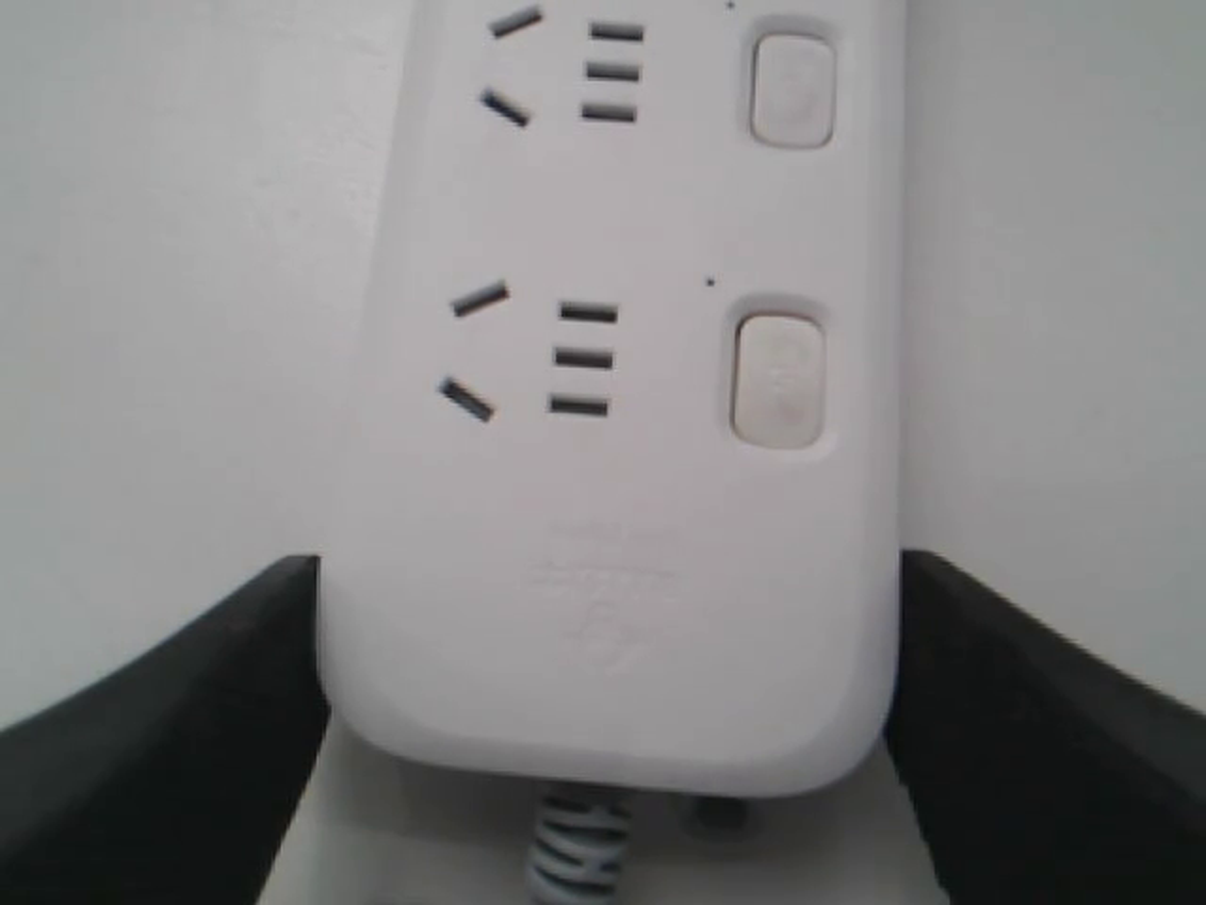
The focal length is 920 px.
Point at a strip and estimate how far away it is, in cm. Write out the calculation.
Pixel: (622, 474)
Opposite edges: (363, 393), (898, 399)
Apparent size = sqrt((898 - 363)^2 + (399 - 393)^2) = 535 px
Physical size ≈ 6.8 cm
Depth = focal length * physical size / apparent size = 920 * 6.8 / 535 = 11.7 cm
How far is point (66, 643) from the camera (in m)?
0.14
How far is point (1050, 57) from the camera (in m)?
0.16
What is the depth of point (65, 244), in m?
0.15
